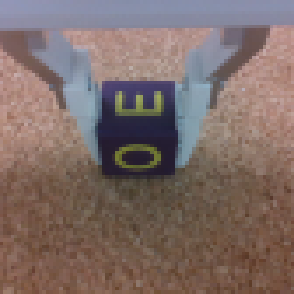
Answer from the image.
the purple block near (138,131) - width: 3.3 cm
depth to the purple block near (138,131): 16.5 cm
